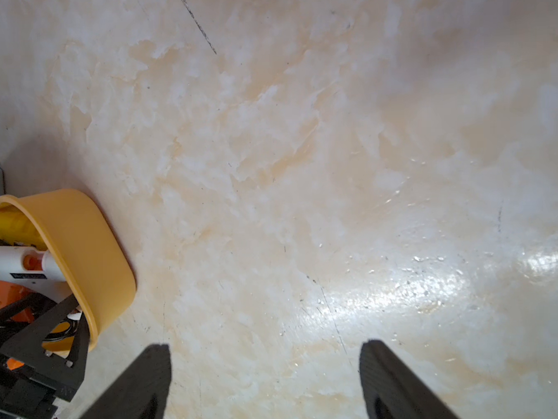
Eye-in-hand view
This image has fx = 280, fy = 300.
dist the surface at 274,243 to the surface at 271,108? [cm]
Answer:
9.7
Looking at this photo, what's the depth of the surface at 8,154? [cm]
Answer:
33.7
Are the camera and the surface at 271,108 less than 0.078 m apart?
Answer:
Nope.
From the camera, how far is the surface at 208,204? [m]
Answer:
0.237
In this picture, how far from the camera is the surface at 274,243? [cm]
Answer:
22.5
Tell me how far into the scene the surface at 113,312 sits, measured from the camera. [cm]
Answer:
28.5
